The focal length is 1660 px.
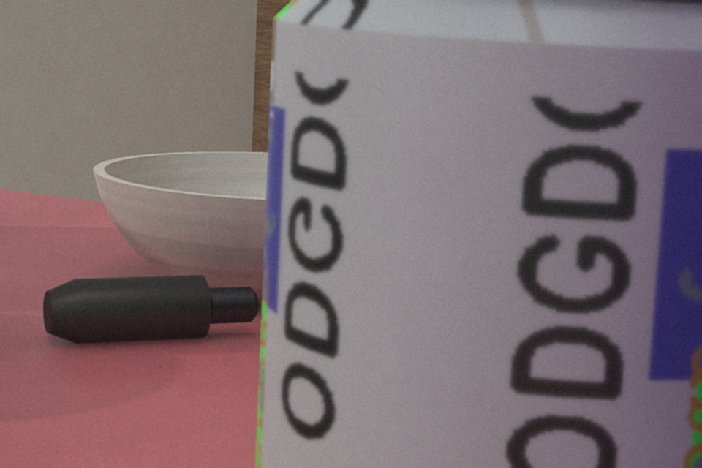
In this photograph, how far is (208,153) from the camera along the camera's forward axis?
51.8cm

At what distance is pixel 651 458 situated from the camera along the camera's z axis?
7.82 inches

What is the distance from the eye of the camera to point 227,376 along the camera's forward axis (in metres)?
0.382

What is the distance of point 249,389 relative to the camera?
1.218ft

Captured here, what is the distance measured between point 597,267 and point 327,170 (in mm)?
37

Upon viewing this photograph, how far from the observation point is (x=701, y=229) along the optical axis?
0.639 feet

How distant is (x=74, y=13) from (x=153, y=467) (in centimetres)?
376.1

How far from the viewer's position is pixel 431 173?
7.80 inches

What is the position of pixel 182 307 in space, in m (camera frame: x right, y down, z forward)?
(-0.041, 0.018, 0.408)

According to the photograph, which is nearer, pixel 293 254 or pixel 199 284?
pixel 293 254

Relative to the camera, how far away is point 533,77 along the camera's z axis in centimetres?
19.2

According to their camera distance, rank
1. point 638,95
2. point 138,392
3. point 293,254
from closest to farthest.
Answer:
point 638,95
point 293,254
point 138,392

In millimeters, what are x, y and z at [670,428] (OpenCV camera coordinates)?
(38, 23, 198)

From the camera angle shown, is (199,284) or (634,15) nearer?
(634,15)

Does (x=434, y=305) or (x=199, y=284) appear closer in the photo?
(x=434, y=305)

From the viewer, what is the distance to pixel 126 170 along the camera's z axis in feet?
1.615

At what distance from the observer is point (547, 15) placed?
0.193 metres

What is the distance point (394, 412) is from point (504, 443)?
0.57 inches

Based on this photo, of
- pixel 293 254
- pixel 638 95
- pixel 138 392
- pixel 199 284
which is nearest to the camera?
pixel 638 95

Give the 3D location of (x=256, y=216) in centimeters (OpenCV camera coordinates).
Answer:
(-2.4, -0.5, 42.7)

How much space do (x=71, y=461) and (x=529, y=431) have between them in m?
0.138

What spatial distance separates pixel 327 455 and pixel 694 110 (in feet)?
0.210
